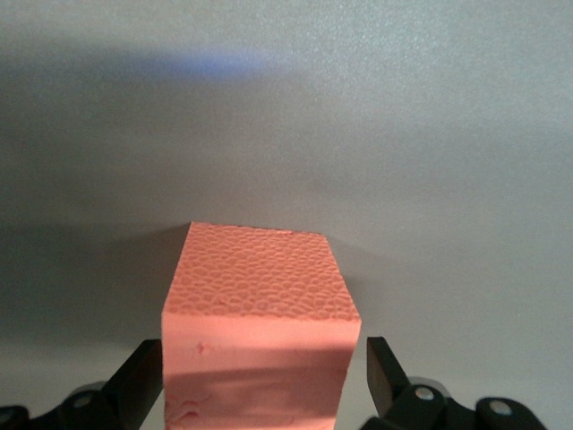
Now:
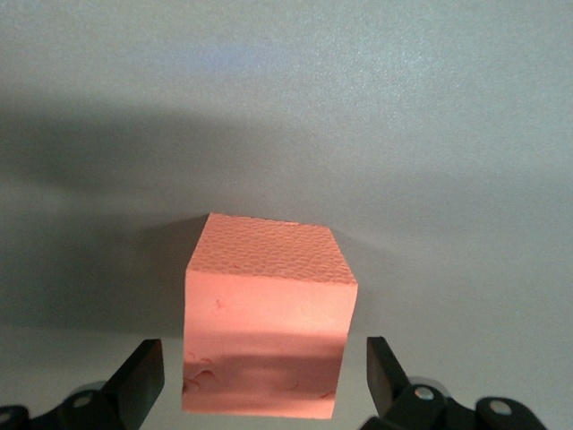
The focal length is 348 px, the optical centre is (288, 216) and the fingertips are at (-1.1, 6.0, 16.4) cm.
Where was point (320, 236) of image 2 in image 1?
[316, 249]
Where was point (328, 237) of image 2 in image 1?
[324, 251]
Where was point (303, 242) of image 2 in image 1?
[297, 259]
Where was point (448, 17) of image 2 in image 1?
out of view
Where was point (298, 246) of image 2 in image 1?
[292, 266]
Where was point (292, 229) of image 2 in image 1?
[284, 241]
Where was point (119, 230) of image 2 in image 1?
[90, 243]
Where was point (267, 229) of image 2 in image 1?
[256, 243]
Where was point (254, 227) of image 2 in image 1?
[242, 241]
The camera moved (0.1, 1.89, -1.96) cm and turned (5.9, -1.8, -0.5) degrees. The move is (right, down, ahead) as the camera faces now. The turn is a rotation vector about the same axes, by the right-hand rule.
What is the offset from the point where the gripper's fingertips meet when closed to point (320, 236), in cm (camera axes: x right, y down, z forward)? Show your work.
Match in image 1: (316, 249)
Lens distortion: small
Without the rotation = (316, 249) rotated by (-5.9, 1.8, 0.5) degrees = (327, 286)
Parallax in y = 286 − 236 = 50 px
Pixels from centre = 286 − 216 = 70 px
Depth = (focal length × move down − pixels from centre × move ahead) ÷ parallax = (348 × 1.89 − 70 × (-1.96)) ÷ 50 = (657.72 − (-137.2)) ÷ 50 = 794.92 ÷ 50 = 15.9 cm
Right of the camera = (x − centre x) × depth ÷ focal length = (320 − 288) × 15.9 ÷ 348 = 1.5 cm
Down from the camera = (y − centre y) × depth ÷ focal length = (236 − 216) × 15.9 ÷ 348 = 0.9 cm
From the fingertips = (right, down, depth) − fingertips = (1.5, 0.9, 15.9) − (-1.1, 6.0, 16.4) = (2.6, -5.1, -0.5) cm
Between the fingers? no
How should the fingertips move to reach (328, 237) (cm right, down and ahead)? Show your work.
Match in image 1: (324, 251)
Lens distortion: small
Without the rotation = (324, 251) rotated by (-5.9, 1.8, 0.5) degrees = (335, 288)
Parallax in y = 288 − 237 = 51 px
Pixels from centre = 288 − 216 = 72 px
Depth = (focal length × move down − pixels from centre × move ahead) ÷ parallax = (348 × 1.89 − 72 × (-1.96)) ÷ 51 = (657.72 − (-141.12)) ÷ 51 = 798.84 ÷ 51 = 15.7 cm
Right of the camera = (x − centre x) × depth ÷ focal length = (328 − 288) × 15.7 ÷ 348 = 1.8 cm
Down from the camera = (y − centre y) × depth ÷ focal length = (237 − 216) × 15.7 ÷ 348 = 0.9 cm
From the fingertips = (right, down, depth) − fingertips = (1.8, 0.9, 15.7) − (-1.1, 6.0, 16.4) = (2.9, -5.1, -0.7) cm
Between the fingers? no
